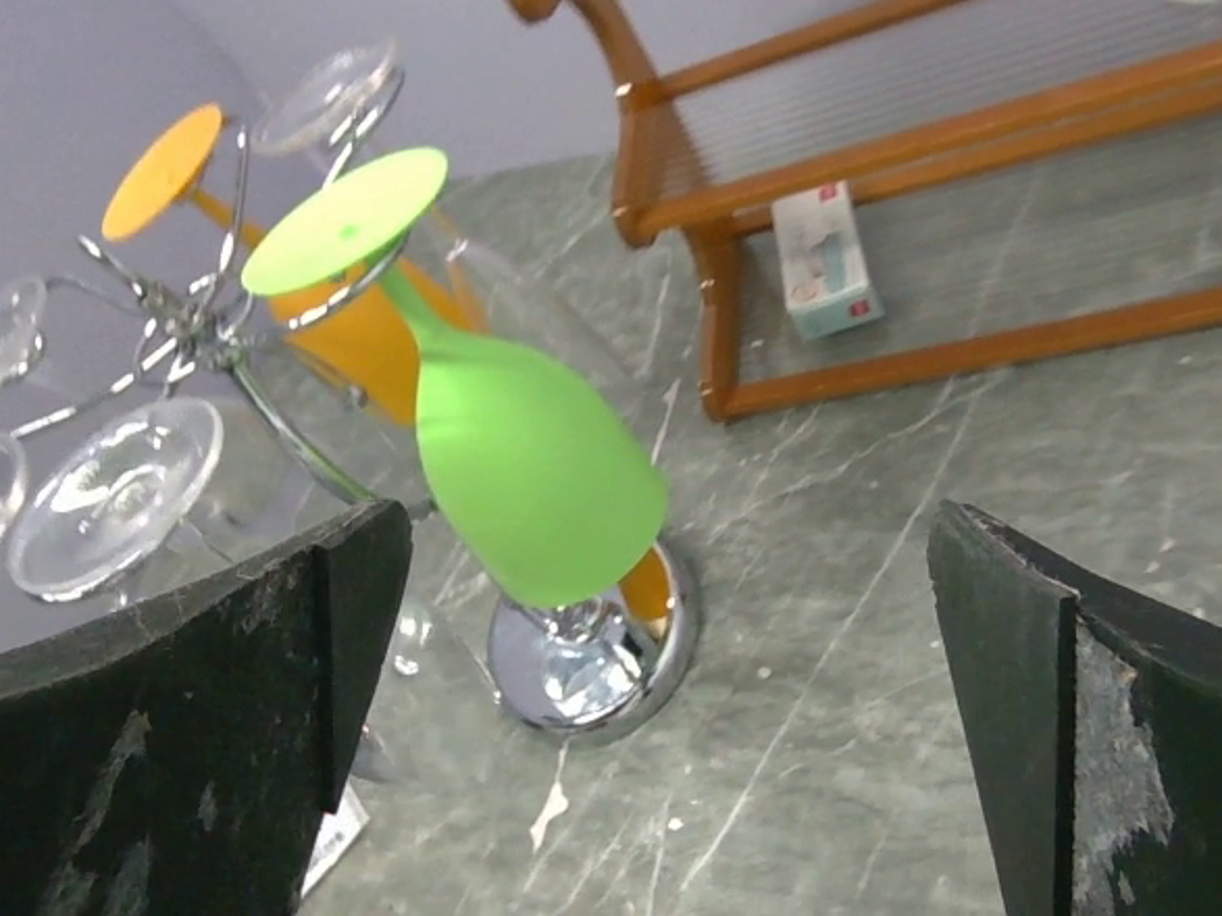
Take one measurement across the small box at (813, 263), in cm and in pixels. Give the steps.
True size ≈ 5.4 cm
Edge pixels: (782, 273), (860, 250)
Apparent size = √((860 - 782)² + (273 - 250)²) = 81 px
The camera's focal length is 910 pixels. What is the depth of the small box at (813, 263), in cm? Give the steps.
Distance = focal length × true size / apparent size = 910 × 5.4 / 81 = 60.7 cm
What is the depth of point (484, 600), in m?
0.63
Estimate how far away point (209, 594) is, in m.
0.10
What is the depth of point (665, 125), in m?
0.58
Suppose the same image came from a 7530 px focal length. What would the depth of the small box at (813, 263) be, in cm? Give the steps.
Distance = focal length × true size / apparent size = 7530 × 5.4 / 81 = 502.0 cm
